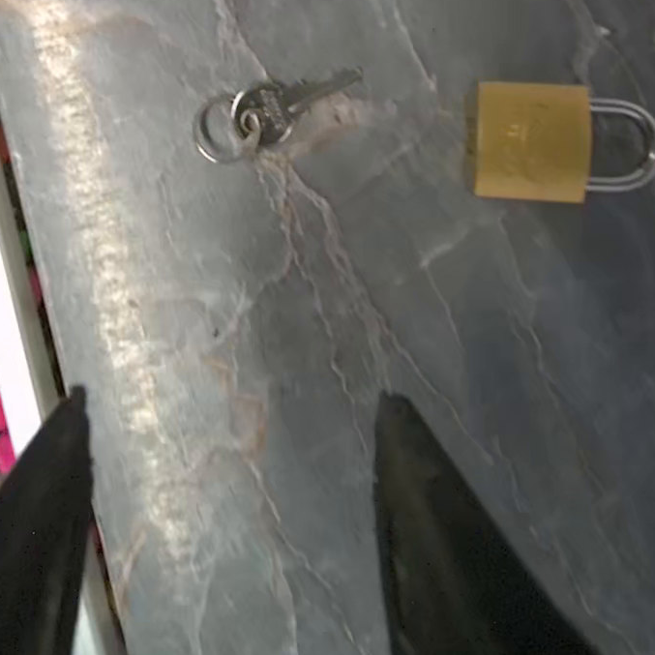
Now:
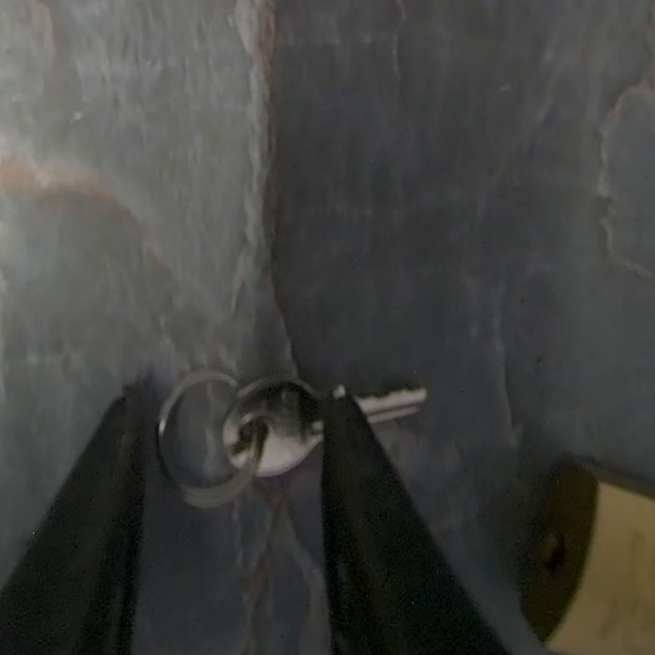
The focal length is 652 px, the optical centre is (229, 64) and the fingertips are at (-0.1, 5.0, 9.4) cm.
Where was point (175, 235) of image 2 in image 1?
[176, 27]
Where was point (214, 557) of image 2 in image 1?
[256, 208]
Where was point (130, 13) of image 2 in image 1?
out of view
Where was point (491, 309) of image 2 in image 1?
[389, 8]
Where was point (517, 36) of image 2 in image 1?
out of view
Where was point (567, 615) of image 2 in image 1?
[478, 170]
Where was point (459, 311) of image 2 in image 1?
[368, 15]
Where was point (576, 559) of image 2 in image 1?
[474, 135]
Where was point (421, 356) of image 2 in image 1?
[351, 51]
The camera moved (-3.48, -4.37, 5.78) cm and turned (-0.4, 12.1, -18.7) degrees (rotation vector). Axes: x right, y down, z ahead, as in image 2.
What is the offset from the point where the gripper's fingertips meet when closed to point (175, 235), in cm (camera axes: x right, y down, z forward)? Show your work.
In image 1: (176, 27)
Lens distortion: small
Corrected for the turn = (176, 27) rotated by (0.4, -12.1, 18.7) degrees = (52, -18)
Disparity in y = -18 − 235 = -253 px
Pixels from centre = -18 − 64 = -82 px
Depth = (focal length × move down − pixels from centre × move ahead) / disparity = (652 × (-4.37) − (-82) × 5.78) / (-253) = (-2849.24 − (-473.96)) / (-253) = -2375.28 / (-253) = 9.4 cm
Right of the camera ≈ -0.8 cm
Down from the camera ≈ 2.3 cm
From the fingertips = (right, down, depth) − fingertips = (-0.8, 2.3, 9.4) − (-0.1, 5.0, 9.4) = (-0.7, -2.7, 0.0) cm
Between the fingers? no
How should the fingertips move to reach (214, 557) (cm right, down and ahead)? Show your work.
In image 1: (256, 208)
Lens distortion: small
Corrected for the turn = (256, 208) rotated by (0.4, -12.1, 18.7) degrees = (71, 185)
Disparity in y = 185 − 557 = -372 px
Pixels from centre = 185 − 64 = 121 px
Depth = (focal length × move down − pixels from centre × move ahead) / disparity = (652 × (-4.37) − 121 × 5.78) / (-372) = (-2849.24 − 699.38) / (-372) = -3548.62 / (-372) = 9.5 cm
Right of the camera ≈ -0.2 cm
Down from the camera ≈ 6.8 cm
From the fingertips = (right, down, depth) − fingertips = (-0.2, 6.8, 9.5) − (-0.1, 5.0, 9.4) = (-0.1, 1.8, 0.1) cm
Between the fingers? maybe
